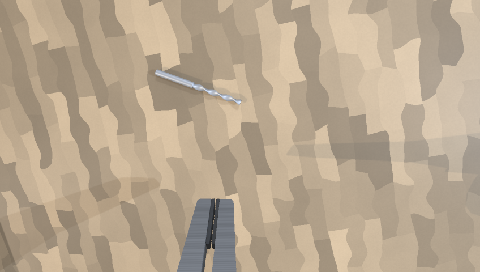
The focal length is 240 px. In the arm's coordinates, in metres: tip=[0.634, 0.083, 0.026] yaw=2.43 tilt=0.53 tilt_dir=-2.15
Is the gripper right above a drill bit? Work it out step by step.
Drill bit: pixel (195, 85)
Going straight down, the gripper lands at: (226, 179)
Gap right in the picture ~ -0.016 m
Gap up in the picture ~ 0.052 m
Picture right, in the arm's axes = (cos(yaw), sin(yaw)) = (cos(2.43), sin(2.43)) = (-0.757, 0.653)
Picture up, in the arm's axes = (-sin(yaw), cos(yaw)) = (-0.653, -0.757)
Move = gap right * picture right + gap up * picture up = -0.016 * (-0.757, 0.653) + 0.052 * (-0.653, -0.757) = (-0.022, -0.050) m
Target = tip + move = (0.634, 0.083) + (-0.022, -0.050) = (0.612, 0.033) m
Length of the move = sqrt((-0.022)**2 + (-0.050)**2) = 0.055 m
Lined up (within 0.02 m)? 0.055 >= 0.02, so no
